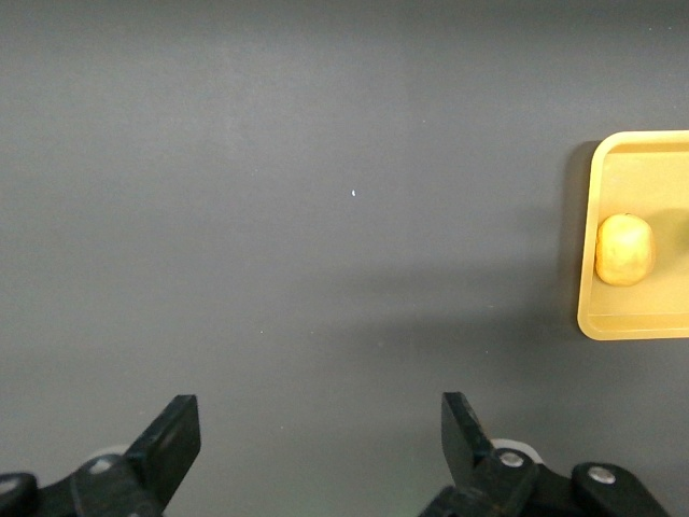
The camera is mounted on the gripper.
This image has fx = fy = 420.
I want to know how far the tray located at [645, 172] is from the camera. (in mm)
525 millimetres.

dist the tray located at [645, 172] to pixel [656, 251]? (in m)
0.106 metres.

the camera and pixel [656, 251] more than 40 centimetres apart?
Yes.

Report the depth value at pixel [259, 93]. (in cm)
49.7 centimetres.

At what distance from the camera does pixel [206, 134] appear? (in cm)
50.5 centimetres.

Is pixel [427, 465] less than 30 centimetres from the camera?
No.

